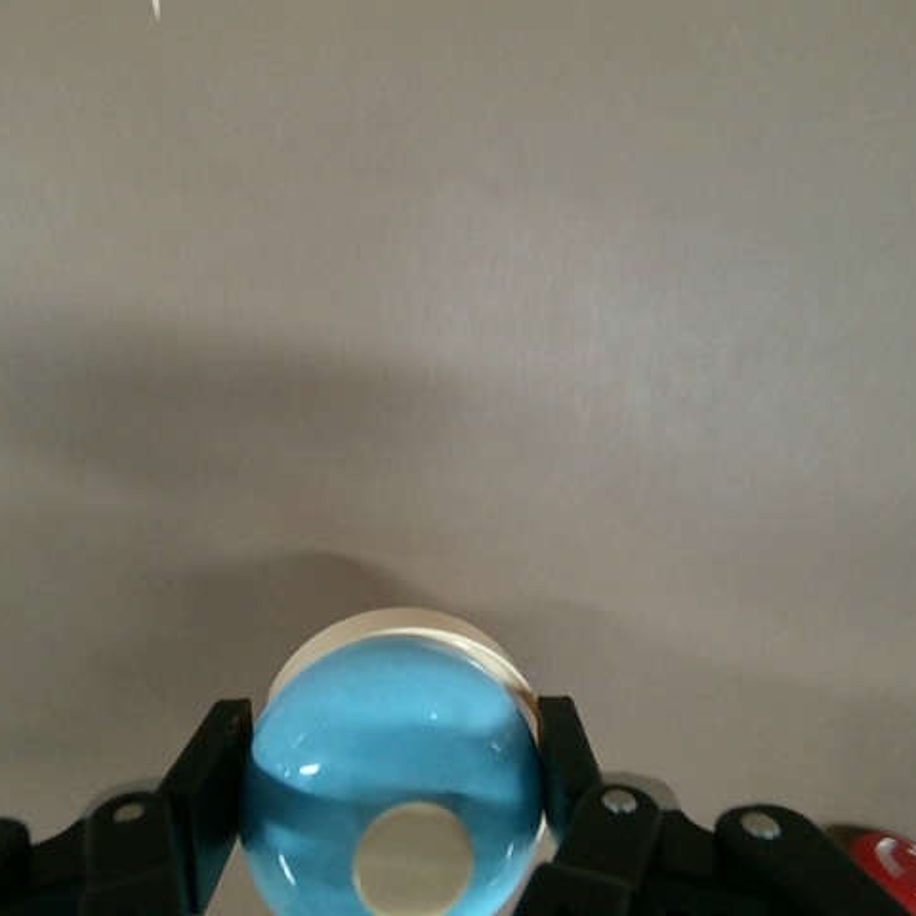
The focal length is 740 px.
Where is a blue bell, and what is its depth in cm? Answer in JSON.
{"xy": [395, 773], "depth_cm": 12.4}
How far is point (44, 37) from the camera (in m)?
0.193
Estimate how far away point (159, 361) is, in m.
0.204
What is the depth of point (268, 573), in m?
0.212
